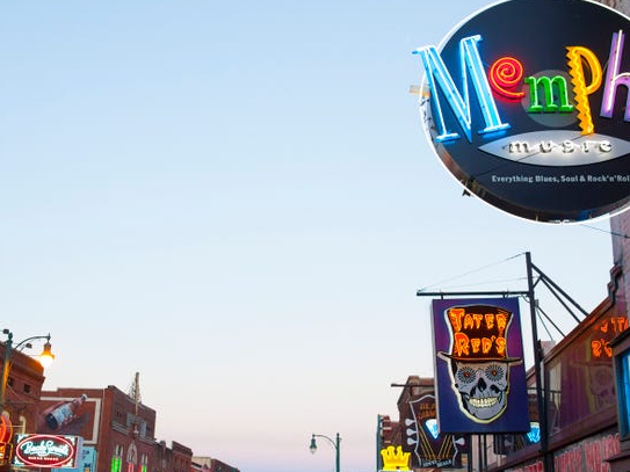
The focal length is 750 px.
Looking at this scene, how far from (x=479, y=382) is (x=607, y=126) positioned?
805 centimetres

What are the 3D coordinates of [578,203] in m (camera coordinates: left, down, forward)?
(-2.94, -0.35, 8.69)

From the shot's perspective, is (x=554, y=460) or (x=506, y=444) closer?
(x=554, y=460)

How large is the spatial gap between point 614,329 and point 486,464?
11.1 metres

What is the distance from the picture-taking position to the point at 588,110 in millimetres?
9055

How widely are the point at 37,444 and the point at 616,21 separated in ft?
79.5

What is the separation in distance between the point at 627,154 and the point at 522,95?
1393mm

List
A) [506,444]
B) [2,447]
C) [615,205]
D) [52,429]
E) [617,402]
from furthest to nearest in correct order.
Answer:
[52,429] → [2,447] → [506,444] → [617,402] → [615,205]

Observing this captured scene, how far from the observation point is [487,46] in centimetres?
973

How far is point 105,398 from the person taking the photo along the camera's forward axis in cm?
4721

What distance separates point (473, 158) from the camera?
8.93m

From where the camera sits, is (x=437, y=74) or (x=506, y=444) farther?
(x=506, y=444)

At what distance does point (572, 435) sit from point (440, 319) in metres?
3.56

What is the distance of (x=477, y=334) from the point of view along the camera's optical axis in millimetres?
16165

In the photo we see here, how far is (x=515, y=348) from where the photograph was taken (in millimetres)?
16083

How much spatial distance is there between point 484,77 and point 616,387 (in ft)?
17.6

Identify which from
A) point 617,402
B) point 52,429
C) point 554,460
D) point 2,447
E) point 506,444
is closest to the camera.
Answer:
point 617,402

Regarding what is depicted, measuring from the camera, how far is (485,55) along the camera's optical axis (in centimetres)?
969

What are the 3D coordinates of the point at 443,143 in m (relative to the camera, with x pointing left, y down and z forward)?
(-1.50, -1.08, 9.00)

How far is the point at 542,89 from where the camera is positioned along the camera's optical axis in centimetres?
932

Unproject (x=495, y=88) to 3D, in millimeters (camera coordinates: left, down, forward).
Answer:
(-2190, -1783, 9441)

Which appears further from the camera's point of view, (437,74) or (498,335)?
(498,335)

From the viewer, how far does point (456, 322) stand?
53.0 ft
